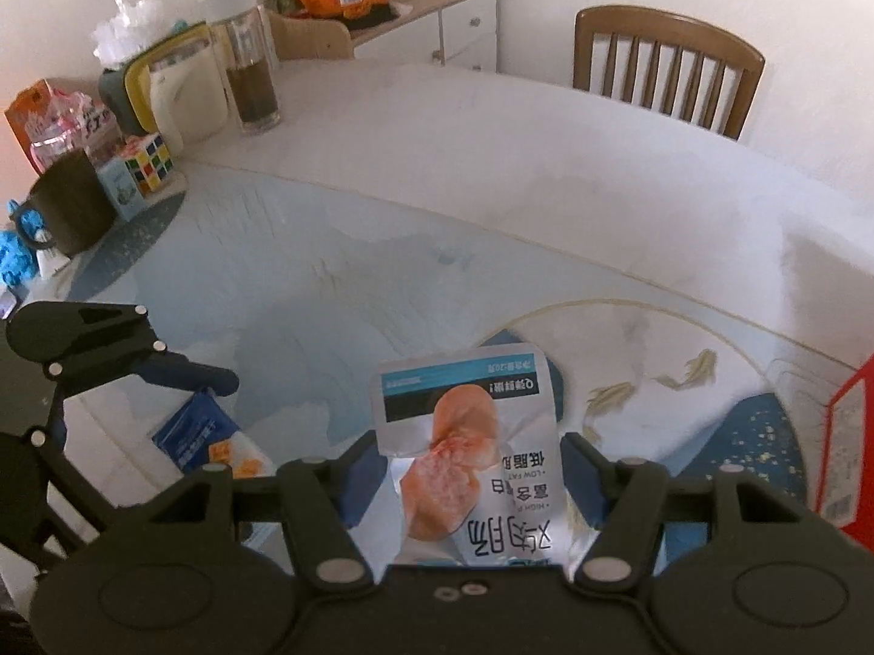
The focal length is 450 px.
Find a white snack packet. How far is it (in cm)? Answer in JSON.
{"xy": [466, 425], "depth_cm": 13.9}
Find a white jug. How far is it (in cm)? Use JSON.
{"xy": [187, 94], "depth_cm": 42.8}
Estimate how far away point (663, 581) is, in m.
0.05
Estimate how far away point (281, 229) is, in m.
0.37
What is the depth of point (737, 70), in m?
0.81
